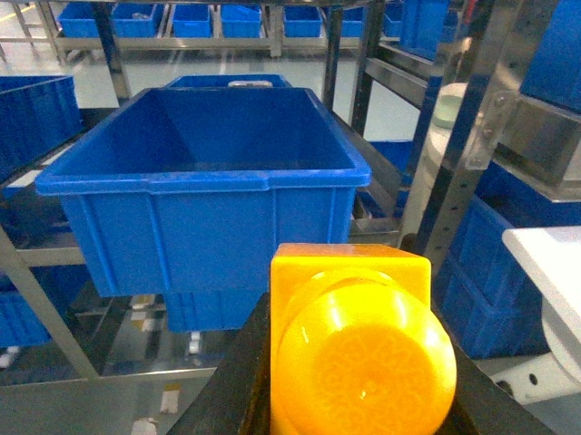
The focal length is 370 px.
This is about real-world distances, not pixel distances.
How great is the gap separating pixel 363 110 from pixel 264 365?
116.0cm

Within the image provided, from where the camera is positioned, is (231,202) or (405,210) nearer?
(231,202)

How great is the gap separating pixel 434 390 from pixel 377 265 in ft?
0.08

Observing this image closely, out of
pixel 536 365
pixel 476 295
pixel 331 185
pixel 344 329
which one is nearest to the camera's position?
pixel 344 329

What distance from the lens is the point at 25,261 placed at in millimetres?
558

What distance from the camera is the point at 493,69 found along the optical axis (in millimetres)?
494

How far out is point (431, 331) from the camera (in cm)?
6.3

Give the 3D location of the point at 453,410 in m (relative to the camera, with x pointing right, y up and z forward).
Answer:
(0.027, -0.032, 0.062)

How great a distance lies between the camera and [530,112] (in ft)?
1.63

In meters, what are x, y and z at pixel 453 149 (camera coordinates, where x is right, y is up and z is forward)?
(0.248, 0.126, 0.583)

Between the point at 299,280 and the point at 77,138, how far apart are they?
4.081 ft

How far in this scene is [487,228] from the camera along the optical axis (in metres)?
0.69

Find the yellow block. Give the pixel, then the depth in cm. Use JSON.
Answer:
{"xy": [354, 348], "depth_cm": 6.1}

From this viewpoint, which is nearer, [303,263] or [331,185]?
[303,263]

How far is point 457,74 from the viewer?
1.549 feet

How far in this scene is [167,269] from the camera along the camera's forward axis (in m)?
0.44

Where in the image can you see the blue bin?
(204, 173)

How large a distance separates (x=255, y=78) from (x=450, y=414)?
46.29 inches

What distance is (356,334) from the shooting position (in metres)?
0.06
